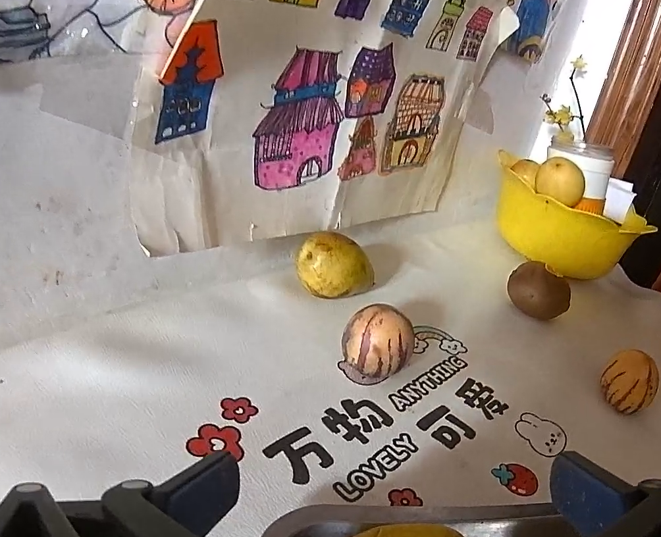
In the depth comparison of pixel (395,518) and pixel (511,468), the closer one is pixel (395,518).
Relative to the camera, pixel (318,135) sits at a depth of 15 in.
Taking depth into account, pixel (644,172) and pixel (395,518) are 29 in apart.
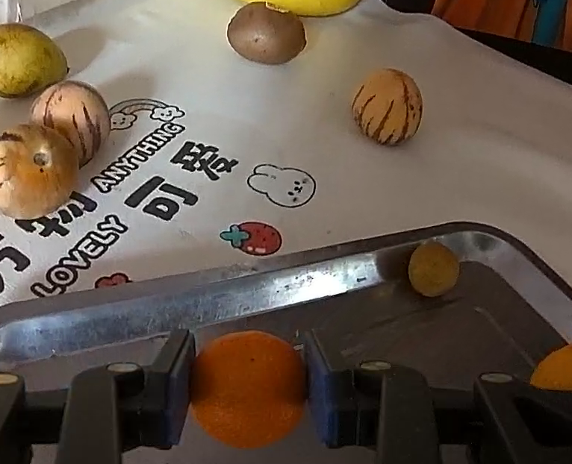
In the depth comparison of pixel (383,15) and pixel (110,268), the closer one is pixel (110,268).
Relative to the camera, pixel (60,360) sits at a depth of 8 in.
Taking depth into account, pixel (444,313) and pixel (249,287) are 4 in apart.
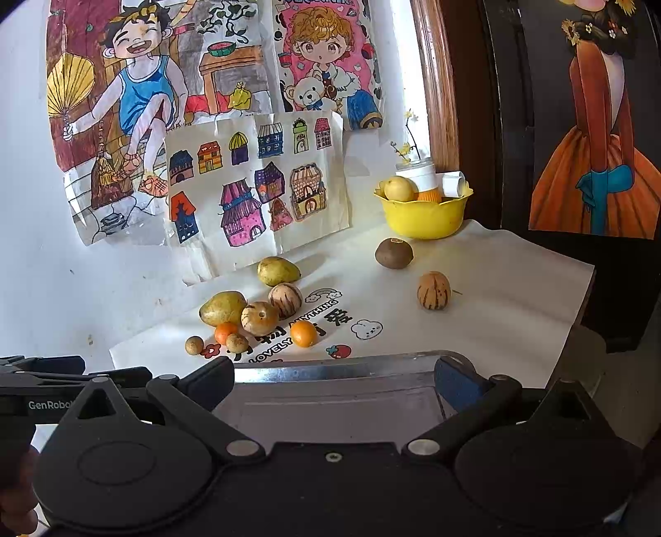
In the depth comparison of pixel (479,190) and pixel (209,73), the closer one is pixel (209,73).
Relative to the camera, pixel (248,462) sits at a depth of 2 in.
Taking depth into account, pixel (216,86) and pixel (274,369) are 17 in apart.
